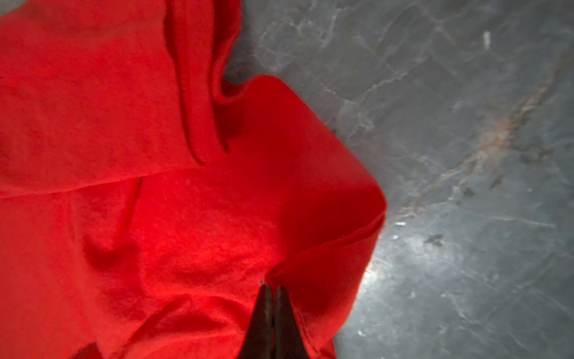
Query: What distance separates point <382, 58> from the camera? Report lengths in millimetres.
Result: approximately 90 millimetres
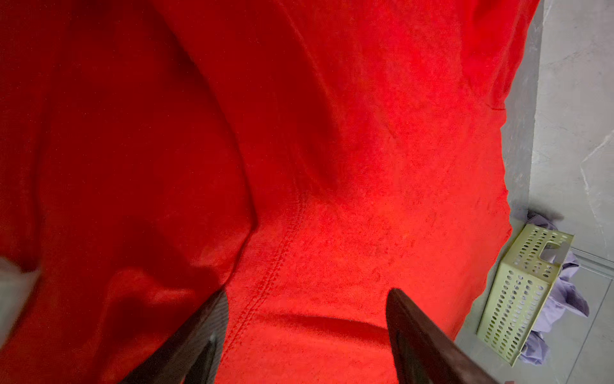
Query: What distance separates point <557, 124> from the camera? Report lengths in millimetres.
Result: approximately 351 millimetres
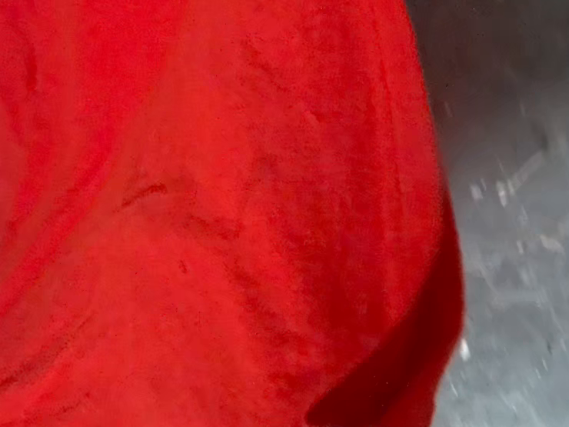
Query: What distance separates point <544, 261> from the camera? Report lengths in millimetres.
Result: approximately 180 millimetres
